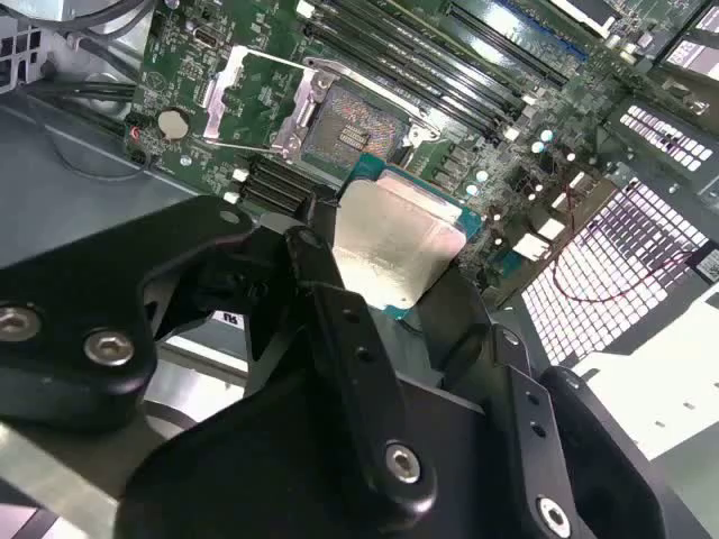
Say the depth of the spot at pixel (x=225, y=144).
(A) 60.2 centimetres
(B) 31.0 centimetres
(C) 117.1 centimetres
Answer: (B)
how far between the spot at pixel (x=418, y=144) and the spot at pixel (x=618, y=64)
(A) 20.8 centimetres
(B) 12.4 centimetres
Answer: (B)
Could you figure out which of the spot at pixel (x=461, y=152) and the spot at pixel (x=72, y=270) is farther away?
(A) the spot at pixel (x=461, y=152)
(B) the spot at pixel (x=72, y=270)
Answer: (A)
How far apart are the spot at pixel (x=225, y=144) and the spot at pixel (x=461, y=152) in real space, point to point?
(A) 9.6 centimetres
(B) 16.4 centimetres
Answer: (B)
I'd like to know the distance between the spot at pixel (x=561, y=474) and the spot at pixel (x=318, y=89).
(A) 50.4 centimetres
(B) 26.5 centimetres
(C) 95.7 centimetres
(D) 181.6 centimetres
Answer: (B)
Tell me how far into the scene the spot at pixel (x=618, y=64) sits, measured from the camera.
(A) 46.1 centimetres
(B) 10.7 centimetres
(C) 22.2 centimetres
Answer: (C)
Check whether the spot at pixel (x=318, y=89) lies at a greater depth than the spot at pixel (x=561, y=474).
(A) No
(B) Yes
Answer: (B)
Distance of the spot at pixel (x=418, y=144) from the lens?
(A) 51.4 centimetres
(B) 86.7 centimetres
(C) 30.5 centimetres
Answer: (C)
